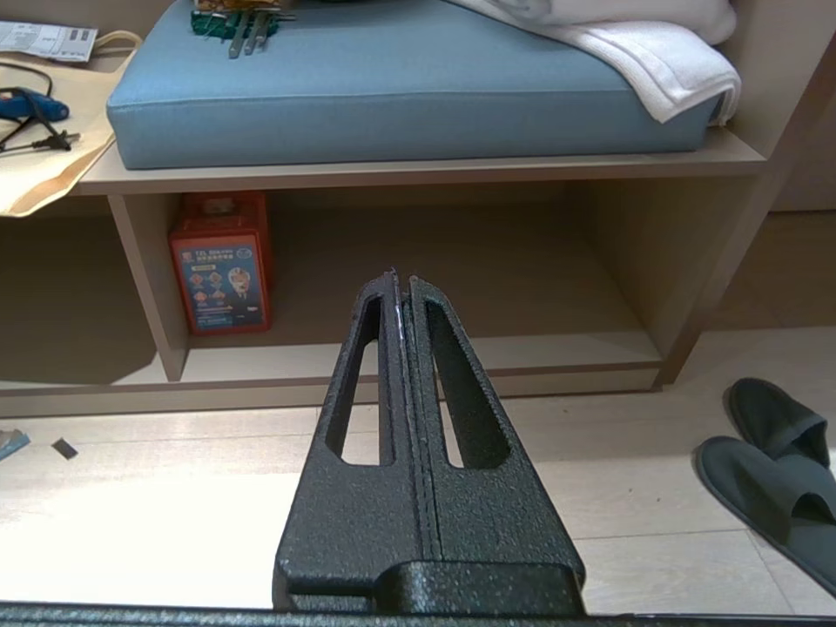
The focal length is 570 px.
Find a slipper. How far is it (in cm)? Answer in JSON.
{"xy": [769, 495], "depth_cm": 77.0}
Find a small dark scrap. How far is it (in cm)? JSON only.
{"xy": [60, 445], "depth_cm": 90.9}
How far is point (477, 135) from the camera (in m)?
0.689
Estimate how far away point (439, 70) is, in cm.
67.7
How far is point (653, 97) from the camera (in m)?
0.651
